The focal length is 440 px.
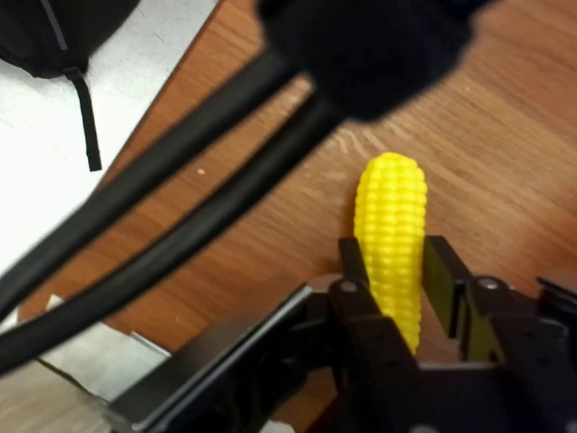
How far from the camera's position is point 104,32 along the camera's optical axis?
3.216 ft

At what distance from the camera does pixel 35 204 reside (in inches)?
38.95

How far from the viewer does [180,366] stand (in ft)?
0.315

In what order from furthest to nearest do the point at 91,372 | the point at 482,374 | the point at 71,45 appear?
the point at 71,45 > the point at 91,372 > the point at 482,374

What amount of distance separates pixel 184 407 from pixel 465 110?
0.558ft

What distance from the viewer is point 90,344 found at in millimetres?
182

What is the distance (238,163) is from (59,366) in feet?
0.350

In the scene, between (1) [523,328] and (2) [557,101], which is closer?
(1) [523,328]

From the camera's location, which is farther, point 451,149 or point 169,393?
point 451,149

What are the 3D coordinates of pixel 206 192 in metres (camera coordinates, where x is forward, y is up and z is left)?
(0.193, 0.010, 0.035)

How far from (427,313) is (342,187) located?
65mm

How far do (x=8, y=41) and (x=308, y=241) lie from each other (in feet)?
2.938

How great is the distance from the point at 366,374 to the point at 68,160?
1042 millimetres

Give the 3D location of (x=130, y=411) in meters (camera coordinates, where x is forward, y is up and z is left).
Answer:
(0.084, -0.036, 0.029)

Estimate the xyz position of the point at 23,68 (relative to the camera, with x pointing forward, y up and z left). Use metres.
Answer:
(0.939, 0.299, 0.531)

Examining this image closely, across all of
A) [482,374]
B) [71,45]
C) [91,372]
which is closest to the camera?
[482,374]

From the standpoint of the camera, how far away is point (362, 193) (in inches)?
7.02

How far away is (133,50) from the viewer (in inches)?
40.10

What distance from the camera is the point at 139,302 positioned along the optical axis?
0.614ft

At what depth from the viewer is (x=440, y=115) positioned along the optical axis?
0.195 m

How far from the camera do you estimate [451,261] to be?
14.4cm

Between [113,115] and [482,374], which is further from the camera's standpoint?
[113,115]
